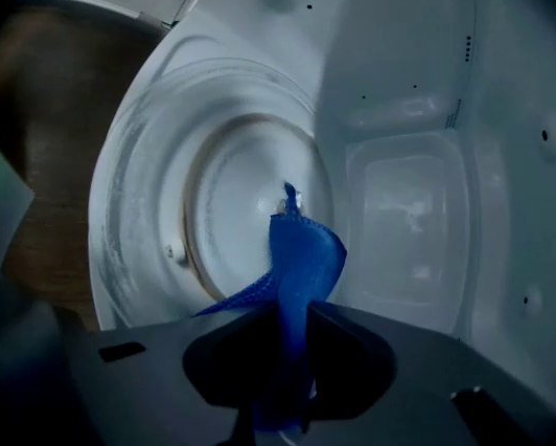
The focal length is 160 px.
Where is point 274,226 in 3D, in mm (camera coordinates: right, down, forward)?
(-3, 3, 115)

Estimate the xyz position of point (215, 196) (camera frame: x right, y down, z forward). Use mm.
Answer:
(-36, -15, 88)

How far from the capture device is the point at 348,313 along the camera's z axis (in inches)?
2.92

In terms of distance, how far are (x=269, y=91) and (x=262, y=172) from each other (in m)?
0.07

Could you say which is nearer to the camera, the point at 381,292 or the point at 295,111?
the point at 295,111

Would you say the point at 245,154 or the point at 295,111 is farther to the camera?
the point at 295,111

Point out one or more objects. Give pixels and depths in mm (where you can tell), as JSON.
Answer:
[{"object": "blue cloth", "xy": [304, 253], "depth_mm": 110}, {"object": "glass turntable plate", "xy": [153, 166]}]

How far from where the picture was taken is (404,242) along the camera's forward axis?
187 mm

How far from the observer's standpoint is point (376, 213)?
22.1 centimetres

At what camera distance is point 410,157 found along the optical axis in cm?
17.1

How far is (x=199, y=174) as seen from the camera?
0.262 feet

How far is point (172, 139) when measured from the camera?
66mm

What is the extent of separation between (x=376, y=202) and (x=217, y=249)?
23.6 centimetres

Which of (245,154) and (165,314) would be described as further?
(245,154)

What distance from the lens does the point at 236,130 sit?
9.5cm

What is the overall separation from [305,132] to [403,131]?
0.478ft

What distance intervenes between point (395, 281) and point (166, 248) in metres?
0.27

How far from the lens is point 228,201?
3.73 inches
